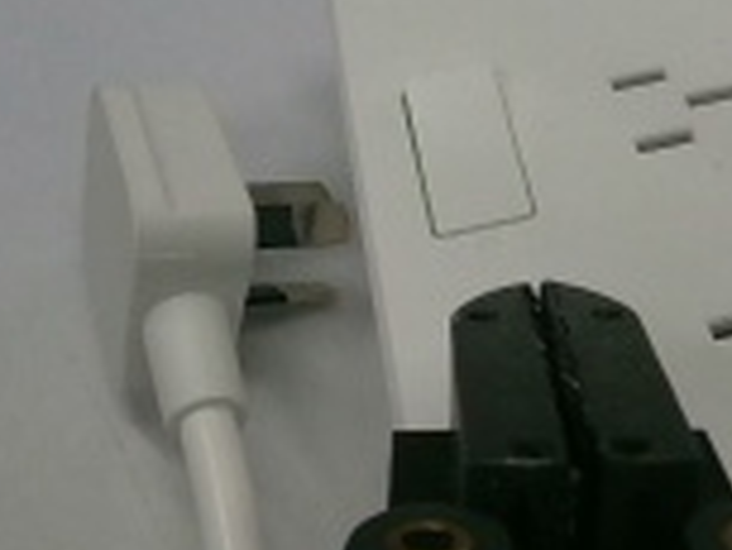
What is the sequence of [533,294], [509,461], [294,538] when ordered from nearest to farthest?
[509,461] < [533,294] < [294,538]

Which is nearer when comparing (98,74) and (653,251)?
(653,251)

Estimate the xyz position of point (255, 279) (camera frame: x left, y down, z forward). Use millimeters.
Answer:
(17, 1, 166)

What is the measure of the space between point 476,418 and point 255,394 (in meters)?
0.079

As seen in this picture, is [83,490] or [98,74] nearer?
[83,490]

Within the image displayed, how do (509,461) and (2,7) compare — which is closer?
(509,461)

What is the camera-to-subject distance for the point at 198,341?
13.2 centimetres

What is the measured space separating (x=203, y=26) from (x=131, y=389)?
87mm

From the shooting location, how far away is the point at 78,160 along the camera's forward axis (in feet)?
0.635

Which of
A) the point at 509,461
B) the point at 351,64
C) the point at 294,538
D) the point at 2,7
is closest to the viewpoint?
the point at 509,461

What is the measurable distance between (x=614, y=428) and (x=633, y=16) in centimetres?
9.5

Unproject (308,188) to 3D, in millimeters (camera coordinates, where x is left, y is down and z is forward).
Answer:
(8, -13, 163)

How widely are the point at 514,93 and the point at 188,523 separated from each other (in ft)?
0.248

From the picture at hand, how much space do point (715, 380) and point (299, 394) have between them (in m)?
0.063

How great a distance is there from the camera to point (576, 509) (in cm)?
7.5

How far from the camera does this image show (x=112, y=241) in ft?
0.476

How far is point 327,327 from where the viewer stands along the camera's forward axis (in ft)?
0.524

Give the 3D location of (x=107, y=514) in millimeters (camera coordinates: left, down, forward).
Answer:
(36, 33, 147)

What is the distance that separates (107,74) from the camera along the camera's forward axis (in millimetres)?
207

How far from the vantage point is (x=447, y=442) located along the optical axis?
87 millimetres

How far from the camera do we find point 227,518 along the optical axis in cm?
11.9

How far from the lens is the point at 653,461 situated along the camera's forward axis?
0.234 ft

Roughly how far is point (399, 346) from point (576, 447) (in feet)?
0.158
